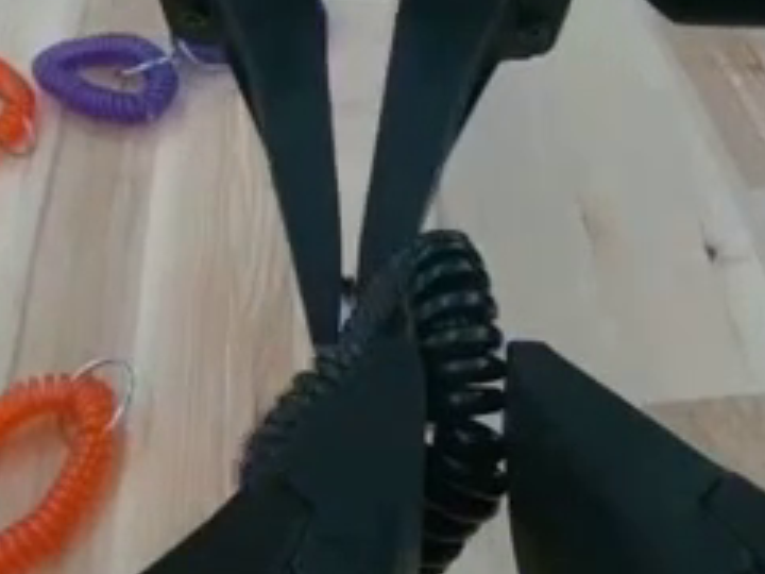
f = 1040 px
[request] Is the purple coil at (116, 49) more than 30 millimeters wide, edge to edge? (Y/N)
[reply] Y
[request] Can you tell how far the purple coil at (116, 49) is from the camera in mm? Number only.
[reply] 383
